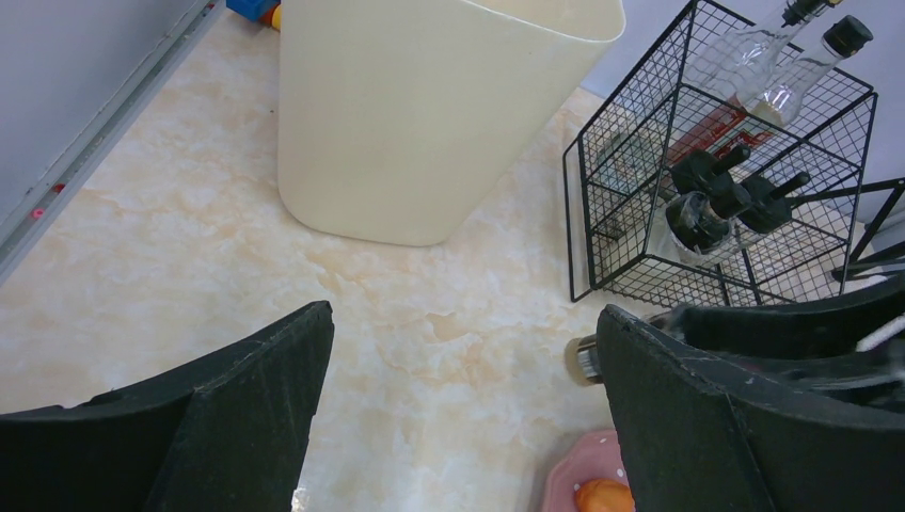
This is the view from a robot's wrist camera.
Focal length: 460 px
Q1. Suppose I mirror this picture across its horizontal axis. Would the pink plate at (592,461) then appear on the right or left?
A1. right

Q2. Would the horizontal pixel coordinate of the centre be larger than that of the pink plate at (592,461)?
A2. no

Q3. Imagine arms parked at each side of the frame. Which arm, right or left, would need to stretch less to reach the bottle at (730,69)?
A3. right

